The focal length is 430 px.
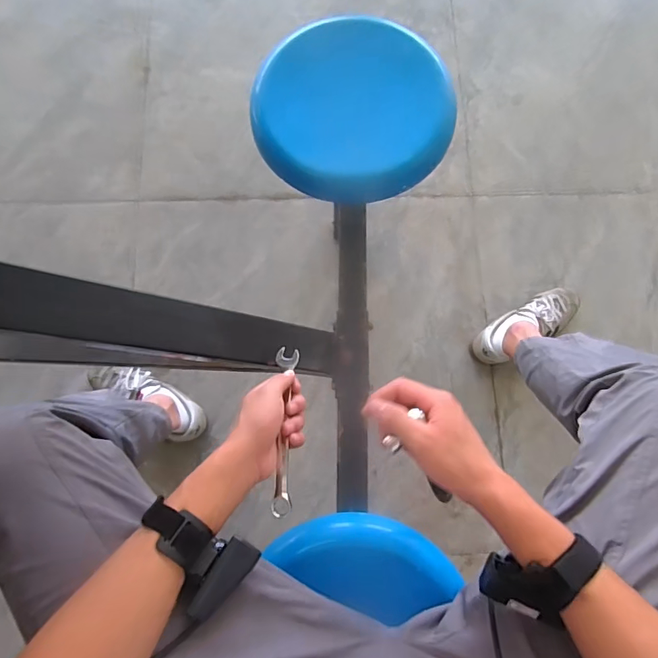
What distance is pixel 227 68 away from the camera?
3.722ft

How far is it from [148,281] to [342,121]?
57.9 centimetres

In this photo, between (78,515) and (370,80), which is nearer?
(78,515)

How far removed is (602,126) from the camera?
1106 mm

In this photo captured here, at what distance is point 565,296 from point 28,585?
3.323 feet

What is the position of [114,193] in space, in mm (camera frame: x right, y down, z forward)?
(-513, -324, 1037)

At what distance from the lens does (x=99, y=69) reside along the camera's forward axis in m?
1.10

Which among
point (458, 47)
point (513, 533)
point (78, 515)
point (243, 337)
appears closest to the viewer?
point (513, 533)

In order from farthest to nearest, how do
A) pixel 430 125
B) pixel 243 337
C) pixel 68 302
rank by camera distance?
pixel 430 125 → pixel 243 337 → pixel 68 302

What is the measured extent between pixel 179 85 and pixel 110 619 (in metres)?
1.16

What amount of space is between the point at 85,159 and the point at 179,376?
0.60 m

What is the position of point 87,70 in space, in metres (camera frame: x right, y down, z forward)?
(-0.612, -0.654, 1.100)

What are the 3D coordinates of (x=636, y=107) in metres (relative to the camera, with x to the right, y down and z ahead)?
(0.809, -0.582, 1.141)

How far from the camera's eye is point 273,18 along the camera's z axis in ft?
3.86

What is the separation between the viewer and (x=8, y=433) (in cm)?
39.8

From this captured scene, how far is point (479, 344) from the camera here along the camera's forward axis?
0.91m

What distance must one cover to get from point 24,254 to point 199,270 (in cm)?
37.2

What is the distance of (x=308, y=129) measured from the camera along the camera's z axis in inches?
24.06

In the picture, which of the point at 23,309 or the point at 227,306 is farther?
the point at 227,306

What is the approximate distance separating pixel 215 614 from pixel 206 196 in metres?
0.92

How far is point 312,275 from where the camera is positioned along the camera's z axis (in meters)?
1.07

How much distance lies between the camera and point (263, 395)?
0.45 metres

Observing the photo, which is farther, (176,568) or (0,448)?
(0,448)
